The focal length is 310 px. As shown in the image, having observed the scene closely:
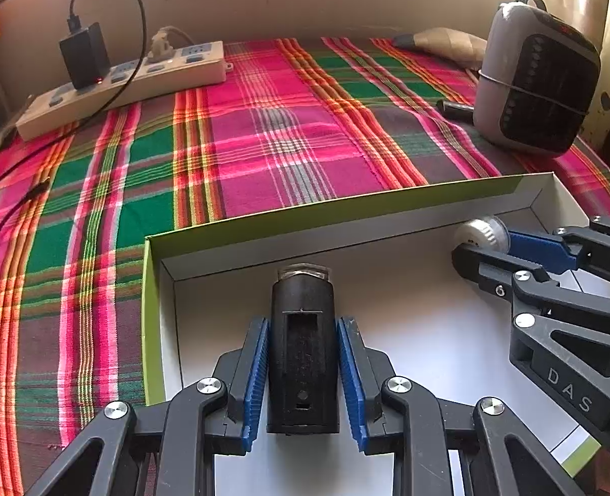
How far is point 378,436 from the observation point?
0.209ft

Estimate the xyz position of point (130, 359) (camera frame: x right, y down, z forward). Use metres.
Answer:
(-0.080, 0.051, 0.120)

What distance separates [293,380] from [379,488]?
6.0cm

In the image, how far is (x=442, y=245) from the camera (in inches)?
6.30

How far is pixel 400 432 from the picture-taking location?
0.209 feet

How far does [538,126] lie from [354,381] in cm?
25.7

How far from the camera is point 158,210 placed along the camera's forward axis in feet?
0.555

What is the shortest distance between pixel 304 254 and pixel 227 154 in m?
0.098

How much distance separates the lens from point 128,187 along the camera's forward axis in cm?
18.2

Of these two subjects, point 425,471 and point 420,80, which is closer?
point 425,471

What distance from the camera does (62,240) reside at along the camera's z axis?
0.510 feet

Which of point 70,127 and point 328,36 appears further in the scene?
point 328,36

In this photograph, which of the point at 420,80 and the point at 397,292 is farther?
the point at 420,80

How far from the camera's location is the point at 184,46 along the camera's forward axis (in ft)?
1.041

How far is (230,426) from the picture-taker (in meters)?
0.066

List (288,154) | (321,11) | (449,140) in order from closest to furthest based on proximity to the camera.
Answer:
(288,154) → (449,140) → (321,11)

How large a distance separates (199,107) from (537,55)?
0.928 ft

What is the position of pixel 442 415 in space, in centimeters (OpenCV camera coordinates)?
(3.4, 4.1, 6.3)

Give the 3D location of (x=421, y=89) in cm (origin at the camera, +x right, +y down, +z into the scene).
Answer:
(12.6, -17.0, 28.6)

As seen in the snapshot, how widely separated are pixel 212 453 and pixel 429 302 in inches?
4.60

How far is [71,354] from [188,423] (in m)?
0.106

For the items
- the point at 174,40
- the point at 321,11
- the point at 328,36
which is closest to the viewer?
the point at 174,40

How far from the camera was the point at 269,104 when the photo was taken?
243 mm
